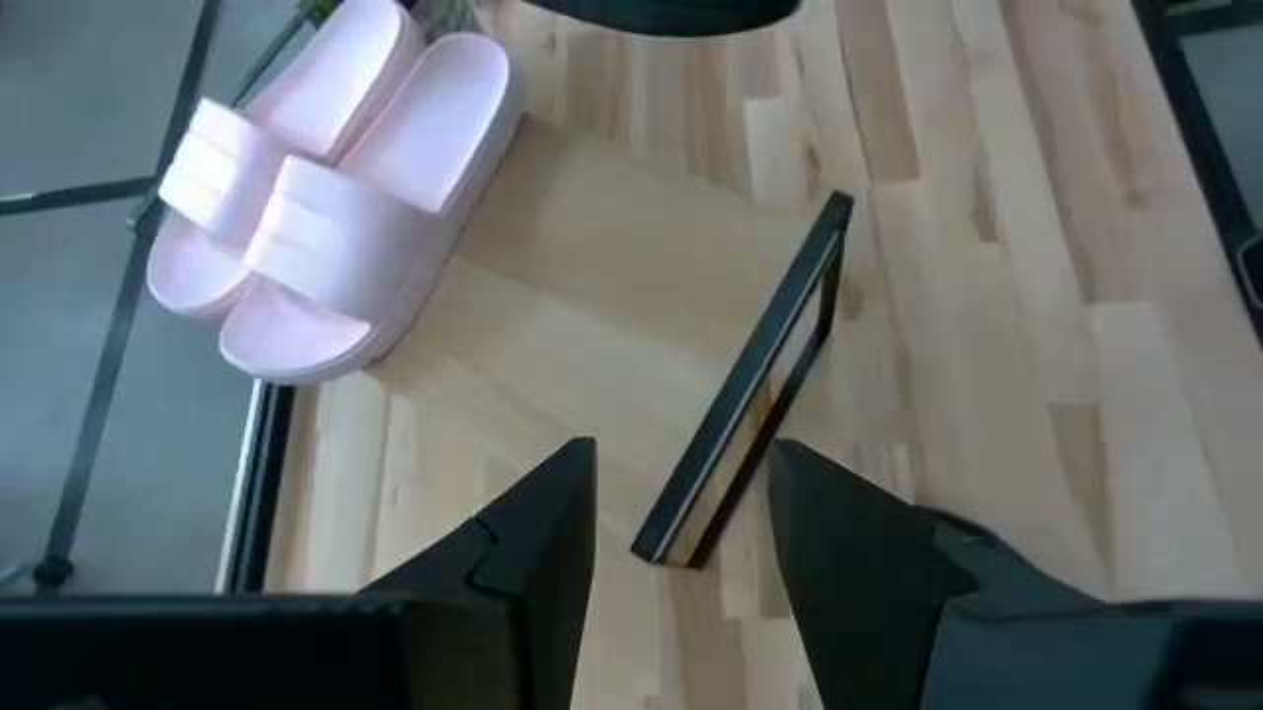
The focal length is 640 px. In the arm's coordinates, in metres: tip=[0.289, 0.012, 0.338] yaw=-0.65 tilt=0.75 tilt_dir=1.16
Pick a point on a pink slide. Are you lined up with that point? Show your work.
Pink slide: pixel (362, 223)
Spot straight below the gripper: (769, 576)
Gap right in the image ≈ -0.195 m
Gap up in the image ≈ 0.172 m
Image right, in the arm's axes = (cos(yaw), sin(yaw)) = (cos(-0.65), sin(-0.65)) = (0.796, -0.605)
Image up, in the arm's axes = (-sin(yaw), cos(yaw)) = (0.605, 0.796)
Move = gap right × image right + gap up × image up = -0.195 × (0.796, -0.605) + 0.172 × (0.605, 0.796) = (-0.051, 0.255) m
Goal = tip + move = (0.289, 0.012) + (-0.051, 0.255) = (0.238, 0.267) m
Length of the move = √((-0.051)² + 0.255²) = 0.260 m
Lined up (within 0.02 m)? 0.260 ≥ 0.02, so no
